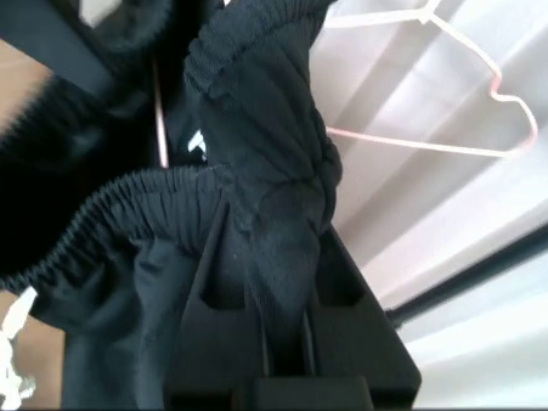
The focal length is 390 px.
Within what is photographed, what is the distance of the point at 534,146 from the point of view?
2.401 feet

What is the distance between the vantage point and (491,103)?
74.3 cm

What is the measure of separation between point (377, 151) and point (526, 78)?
305 millimetres

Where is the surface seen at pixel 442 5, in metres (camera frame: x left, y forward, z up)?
(-0.288, 0.692, 0.343)

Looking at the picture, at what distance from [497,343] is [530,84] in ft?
1.911

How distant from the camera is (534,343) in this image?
880 mm

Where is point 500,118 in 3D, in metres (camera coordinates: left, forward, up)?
(-0.406, 0.742, 0.157)

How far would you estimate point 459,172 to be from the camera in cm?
82.3

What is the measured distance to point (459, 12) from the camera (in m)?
0.675

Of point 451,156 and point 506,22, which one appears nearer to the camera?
point 506,22

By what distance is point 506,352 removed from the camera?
93.6 cm

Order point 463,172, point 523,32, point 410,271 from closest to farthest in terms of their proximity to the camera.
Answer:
1. point 523,32
2. point 463,172
3. point 410,271

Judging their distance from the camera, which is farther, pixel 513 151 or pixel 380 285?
pixel 380 285

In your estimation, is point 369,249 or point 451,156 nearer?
point 451,156

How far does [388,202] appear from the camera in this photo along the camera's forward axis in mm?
980

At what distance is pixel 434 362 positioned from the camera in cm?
110.0

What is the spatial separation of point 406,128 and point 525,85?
0.216m

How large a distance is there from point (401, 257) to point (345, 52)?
517 millimetres

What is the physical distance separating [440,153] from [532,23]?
274mm

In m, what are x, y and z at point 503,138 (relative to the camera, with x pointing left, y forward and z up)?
(-0.413, 0.745, 0.122)

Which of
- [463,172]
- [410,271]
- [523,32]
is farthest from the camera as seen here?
[410,271]

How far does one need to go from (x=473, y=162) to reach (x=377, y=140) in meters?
0.193

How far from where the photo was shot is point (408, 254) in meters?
1.005
